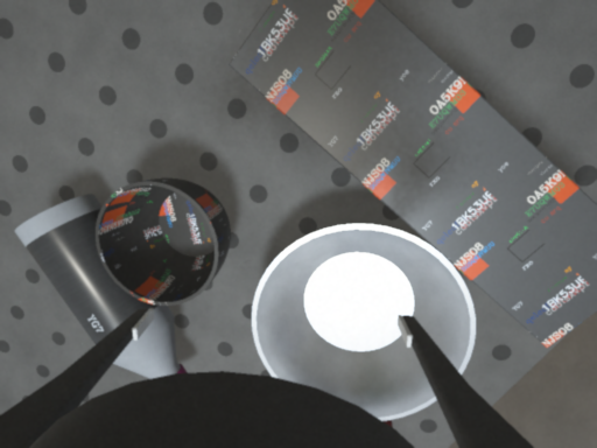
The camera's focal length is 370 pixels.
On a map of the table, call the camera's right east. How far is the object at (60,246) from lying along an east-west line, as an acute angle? ~61°
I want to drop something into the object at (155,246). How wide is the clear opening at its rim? ~9.1cm
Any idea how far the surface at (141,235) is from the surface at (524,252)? ~29.0cm
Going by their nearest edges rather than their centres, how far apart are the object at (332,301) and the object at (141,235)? ~3.3cm
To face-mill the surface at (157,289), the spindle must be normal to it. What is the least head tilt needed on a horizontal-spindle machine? ~3°
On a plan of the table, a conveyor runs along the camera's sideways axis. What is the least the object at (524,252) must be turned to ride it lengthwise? ~40°
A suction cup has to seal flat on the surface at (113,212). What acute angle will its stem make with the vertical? ~88°
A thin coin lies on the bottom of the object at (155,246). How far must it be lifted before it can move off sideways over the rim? ~6.4cm
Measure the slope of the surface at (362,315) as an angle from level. ~0°
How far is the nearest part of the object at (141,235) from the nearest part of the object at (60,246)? ~0.9cm
